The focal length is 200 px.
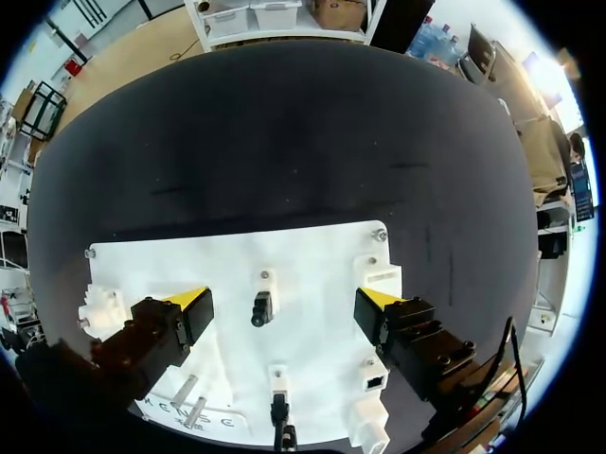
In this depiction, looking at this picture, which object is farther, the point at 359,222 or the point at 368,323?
the point at 359,222

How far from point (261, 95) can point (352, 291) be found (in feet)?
0.595

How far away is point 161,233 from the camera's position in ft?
0.461

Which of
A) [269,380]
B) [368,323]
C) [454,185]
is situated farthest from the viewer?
[454,185]

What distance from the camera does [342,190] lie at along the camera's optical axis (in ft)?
0.481

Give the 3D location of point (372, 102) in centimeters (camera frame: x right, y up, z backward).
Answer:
(7.8, 11.4, -15.7)

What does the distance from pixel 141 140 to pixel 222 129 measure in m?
0.093

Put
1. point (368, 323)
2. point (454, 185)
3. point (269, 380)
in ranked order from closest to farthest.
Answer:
point (368, 323), point (269, 380), point (454, 185)

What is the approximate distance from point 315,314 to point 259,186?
0.335 ft

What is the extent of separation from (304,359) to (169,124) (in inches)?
9.40

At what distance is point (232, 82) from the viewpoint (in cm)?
15.6

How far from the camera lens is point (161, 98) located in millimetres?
154

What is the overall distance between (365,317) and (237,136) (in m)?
0.156

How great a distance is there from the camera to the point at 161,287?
132 millimetres

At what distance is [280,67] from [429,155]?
0.171 meters

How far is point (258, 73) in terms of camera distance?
0.158 metres

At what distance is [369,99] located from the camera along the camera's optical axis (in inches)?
6.18

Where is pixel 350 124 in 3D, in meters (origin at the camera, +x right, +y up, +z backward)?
(0.051, 0.083, -0.153)

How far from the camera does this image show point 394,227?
14.4 cm

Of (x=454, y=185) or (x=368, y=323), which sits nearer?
(x=368, y=323)

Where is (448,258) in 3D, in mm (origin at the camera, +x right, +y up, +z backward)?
(146, -35, -143)

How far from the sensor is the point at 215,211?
5.63 inches

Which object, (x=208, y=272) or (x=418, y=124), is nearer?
(x=208, y=272)
